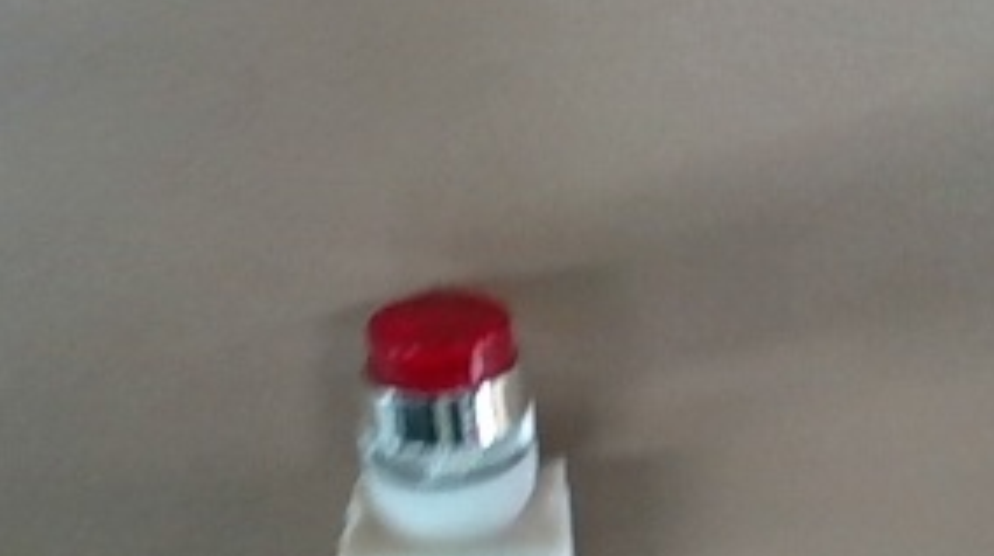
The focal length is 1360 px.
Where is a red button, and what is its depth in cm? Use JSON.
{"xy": [439, 340], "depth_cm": 20.7}
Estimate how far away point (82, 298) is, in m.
0.228
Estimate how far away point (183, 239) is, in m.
0.225
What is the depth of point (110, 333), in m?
0.230
